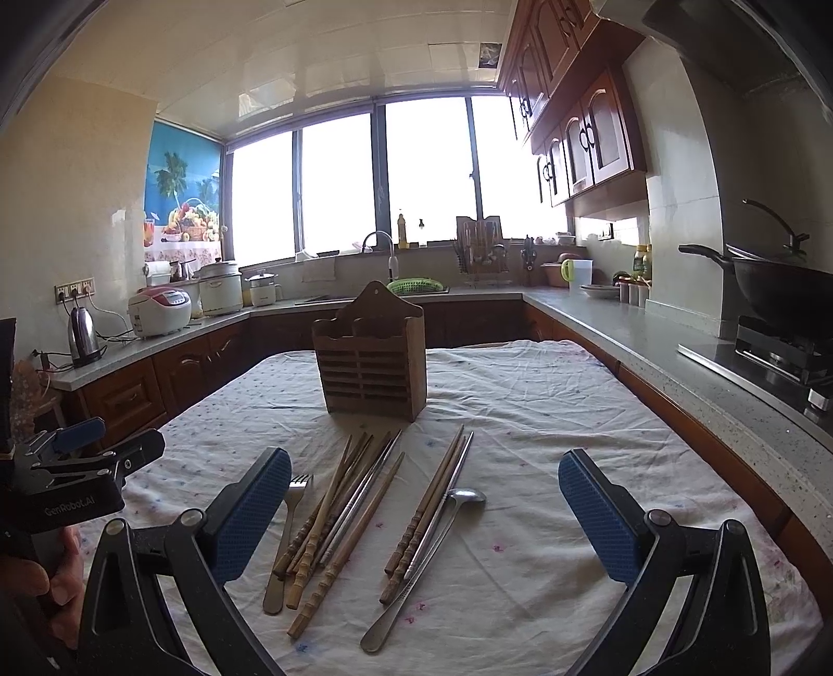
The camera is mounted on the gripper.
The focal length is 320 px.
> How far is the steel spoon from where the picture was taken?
8.3 in.
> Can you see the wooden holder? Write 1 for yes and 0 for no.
1
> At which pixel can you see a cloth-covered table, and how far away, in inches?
[547, 416], 15.7 in
